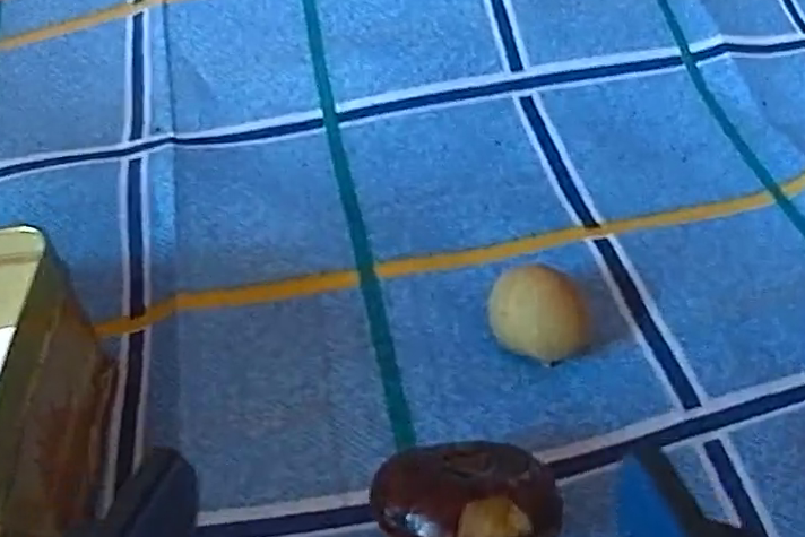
Farther one, the dark brown fruit seen at 467,508 or the cloth seen at 538,140?

The cloth.

Who's farther from the camera here, the pale yellow fruit seen at 538,310 or the gold tin seen at 35,366?

The pale yellow fruit.

For my lab report, what is the width of the pale yellow fruit seen at 538,310 in inches? Roughly is fine. Write numbers in words.

One inch.

Can you measure the dark brown fruit seen at 467,508 to the pale yellow fruit seen at 538,310 in inches? Roughly is fine. Write numbers in words.

Three inches.

